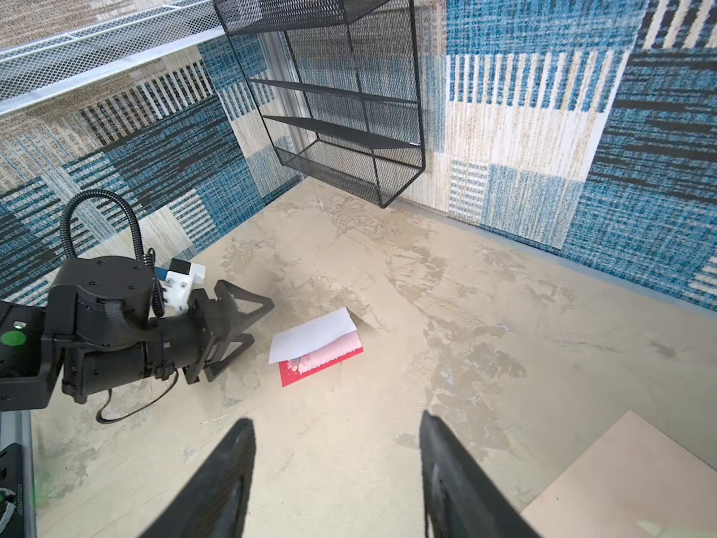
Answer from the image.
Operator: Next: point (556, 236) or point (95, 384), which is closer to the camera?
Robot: Point (95, 384)
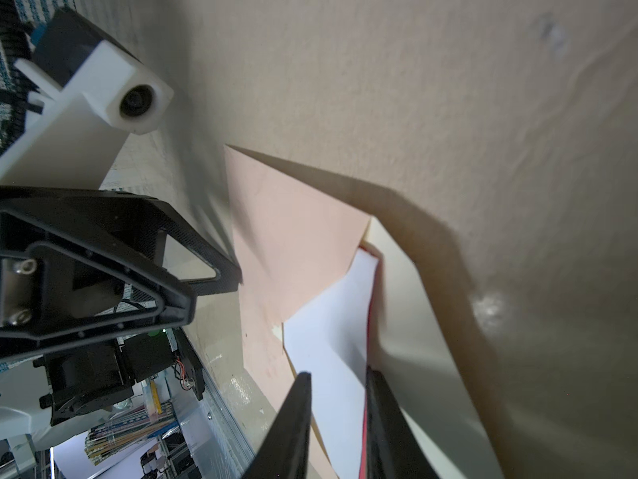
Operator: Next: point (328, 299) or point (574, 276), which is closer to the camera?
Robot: Point (574, 276)
